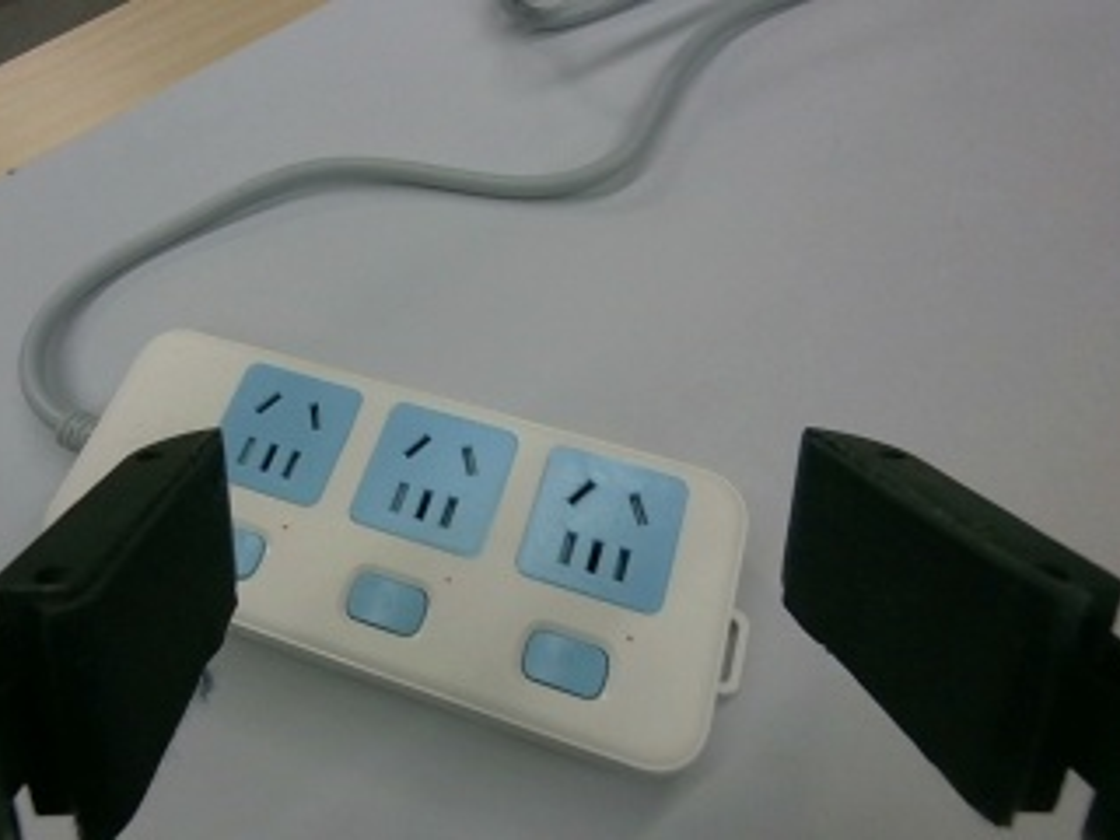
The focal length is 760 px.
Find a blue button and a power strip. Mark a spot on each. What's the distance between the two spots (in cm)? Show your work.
Blue button: pixel (561, 659), depth ≈ 16.6 cm
Power strip: pixel (484, 558), depth ≈ 17.7 cm
Gap in the image plane ≈ 2.6 cm
Depth gap = 17.7 - 16.6 = 1.1 cm
Distance = √(gap in the image plane² + depth gap²) = √(2.6² + 1.1²) = 2.8 cm
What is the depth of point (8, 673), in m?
0.066
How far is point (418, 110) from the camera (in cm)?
29.2
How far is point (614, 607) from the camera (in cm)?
17.0
